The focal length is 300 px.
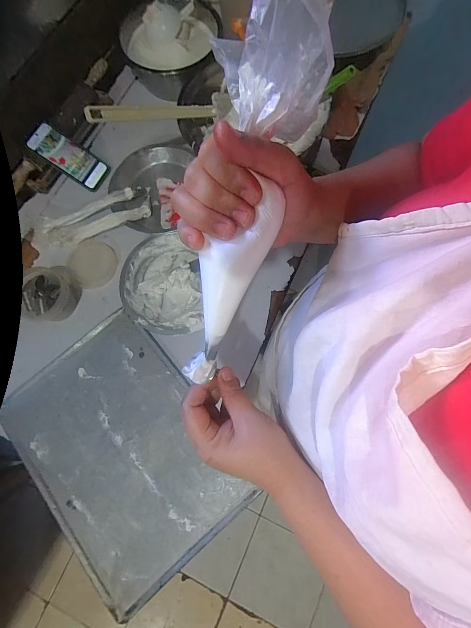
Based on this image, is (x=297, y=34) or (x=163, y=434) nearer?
(x=297, y=34)

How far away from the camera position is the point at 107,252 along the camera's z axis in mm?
704

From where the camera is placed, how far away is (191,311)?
2.115 feet

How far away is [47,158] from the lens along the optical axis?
27.62 inches

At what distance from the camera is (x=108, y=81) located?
31.73 inches

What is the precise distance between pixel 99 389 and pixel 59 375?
0.303 ft

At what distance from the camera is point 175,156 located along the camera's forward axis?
74.3cm

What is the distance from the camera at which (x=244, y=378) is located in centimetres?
61.3

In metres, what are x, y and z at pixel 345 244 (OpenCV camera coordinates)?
(0.088, -0.056, 0.242)

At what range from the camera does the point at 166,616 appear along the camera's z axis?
3.822ft

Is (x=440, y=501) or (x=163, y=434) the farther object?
(x=163, y=434)

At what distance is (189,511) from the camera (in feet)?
1.81

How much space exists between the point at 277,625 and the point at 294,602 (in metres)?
0.10

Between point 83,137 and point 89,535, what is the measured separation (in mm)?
896

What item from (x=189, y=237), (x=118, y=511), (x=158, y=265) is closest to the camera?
(x=189, y=237)

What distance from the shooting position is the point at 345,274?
248mm

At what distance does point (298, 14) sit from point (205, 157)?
9.0cm

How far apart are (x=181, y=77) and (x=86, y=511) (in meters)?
0.96

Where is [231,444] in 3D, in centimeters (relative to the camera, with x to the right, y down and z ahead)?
(-0.4, 12.0, 27.9)

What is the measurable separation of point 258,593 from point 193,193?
4.874 ft

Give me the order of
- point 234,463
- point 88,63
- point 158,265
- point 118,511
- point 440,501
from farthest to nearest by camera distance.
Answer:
point 88,63
point 158,265
point 118,511
point 234,463
point 440,501

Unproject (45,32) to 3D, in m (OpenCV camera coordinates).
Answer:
(-0.459, -0.681, 0.733)

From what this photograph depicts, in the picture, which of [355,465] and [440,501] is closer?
[440,501]
